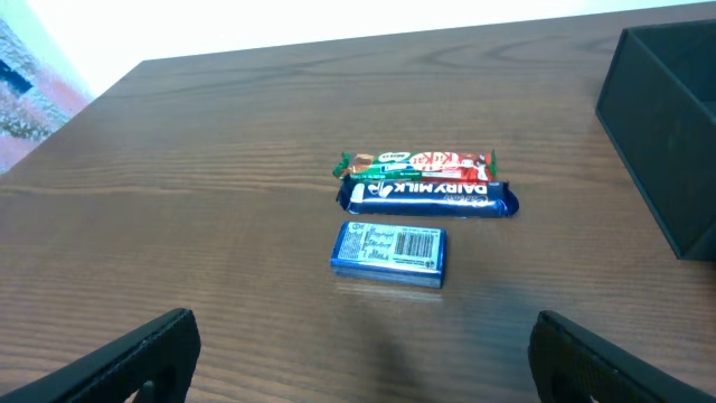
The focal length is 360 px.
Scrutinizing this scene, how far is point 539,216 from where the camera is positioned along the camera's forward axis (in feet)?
0.92

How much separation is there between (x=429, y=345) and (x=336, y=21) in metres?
0.52

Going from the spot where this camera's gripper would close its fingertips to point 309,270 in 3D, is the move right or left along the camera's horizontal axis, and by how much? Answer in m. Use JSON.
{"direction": "left", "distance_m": 0.038}

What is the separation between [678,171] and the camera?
23.8 cm

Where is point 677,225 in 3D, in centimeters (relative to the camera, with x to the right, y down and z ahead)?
(21.2, 1.6, 24.0)

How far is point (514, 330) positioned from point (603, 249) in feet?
0.30

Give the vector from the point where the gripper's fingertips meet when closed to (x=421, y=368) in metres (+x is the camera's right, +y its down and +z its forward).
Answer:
(0.037, 0.066, 0.120)

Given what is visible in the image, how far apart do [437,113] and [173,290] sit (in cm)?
30.5

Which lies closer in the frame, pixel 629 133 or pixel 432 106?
pixel 629 133

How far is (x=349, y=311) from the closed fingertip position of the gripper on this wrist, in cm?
15.8

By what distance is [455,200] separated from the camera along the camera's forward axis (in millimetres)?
283

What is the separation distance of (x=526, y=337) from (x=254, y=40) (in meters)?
0.60

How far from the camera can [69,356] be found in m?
0.26

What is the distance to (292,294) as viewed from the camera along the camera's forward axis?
0.866 ft

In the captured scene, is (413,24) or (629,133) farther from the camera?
(413,24)

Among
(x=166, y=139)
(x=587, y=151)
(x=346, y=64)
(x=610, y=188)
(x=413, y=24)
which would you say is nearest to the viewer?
(x=610, y=188)

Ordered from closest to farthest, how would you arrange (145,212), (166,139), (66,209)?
1. (145,212)
2. (66,209)
3. (166,139)

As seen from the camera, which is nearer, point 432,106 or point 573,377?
point 573,377

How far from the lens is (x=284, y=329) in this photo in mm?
246

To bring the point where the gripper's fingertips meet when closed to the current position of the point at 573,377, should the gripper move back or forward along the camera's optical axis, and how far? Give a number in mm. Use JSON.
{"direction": "back", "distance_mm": 19}

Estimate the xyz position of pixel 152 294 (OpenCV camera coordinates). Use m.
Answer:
(-0.163, 0.073, 0.283)

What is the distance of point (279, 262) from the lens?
286 mm

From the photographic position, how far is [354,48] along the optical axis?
549 mm

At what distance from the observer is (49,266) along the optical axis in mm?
322

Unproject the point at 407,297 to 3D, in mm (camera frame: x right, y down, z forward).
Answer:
(32, 66, 249)

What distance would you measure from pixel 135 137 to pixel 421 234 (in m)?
0.41

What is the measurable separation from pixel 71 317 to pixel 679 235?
444 mm
